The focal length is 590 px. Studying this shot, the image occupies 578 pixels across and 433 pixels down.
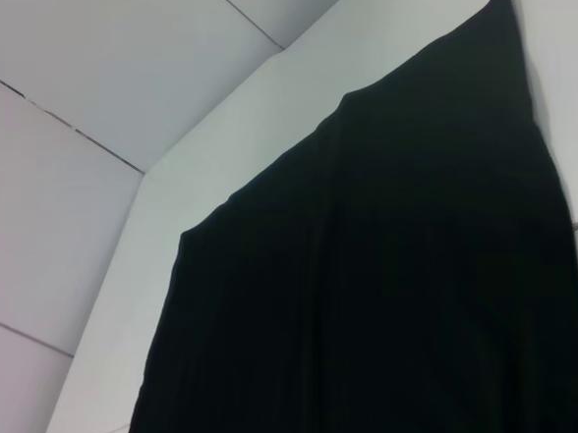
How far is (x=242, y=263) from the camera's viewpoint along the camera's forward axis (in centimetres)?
66.6

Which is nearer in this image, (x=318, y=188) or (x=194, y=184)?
(x=318, y=188)

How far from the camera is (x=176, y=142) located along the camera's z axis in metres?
1.166

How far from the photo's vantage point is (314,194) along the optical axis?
0.608m

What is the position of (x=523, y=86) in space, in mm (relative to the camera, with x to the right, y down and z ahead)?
(178, -98, 454)

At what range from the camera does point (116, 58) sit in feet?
3.260

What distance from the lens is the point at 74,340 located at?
102.9 centimetres

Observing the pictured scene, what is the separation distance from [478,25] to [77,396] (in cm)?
71.9

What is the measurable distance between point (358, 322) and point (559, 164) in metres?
0.182

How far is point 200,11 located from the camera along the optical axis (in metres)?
0.903

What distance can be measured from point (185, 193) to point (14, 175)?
0.332 metres

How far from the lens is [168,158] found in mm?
1163

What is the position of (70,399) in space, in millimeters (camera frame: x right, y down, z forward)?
(-319, 267, 879)

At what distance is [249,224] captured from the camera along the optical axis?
2.312ft

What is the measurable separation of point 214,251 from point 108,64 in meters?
0.452

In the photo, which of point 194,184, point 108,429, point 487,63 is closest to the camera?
point 487,63

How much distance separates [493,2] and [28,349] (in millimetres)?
850

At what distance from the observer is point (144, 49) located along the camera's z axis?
96.8 cm

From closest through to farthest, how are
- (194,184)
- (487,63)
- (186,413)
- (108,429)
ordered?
(487,63)
(186,413)
(108,429)
(194,184)

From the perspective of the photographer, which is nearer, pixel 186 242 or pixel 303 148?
pixel 303 148

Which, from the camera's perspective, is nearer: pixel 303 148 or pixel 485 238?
pixel 485 238

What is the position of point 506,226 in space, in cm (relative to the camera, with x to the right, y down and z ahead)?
(14.3, 0.6, 39.2)

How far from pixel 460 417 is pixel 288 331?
0.208 meters
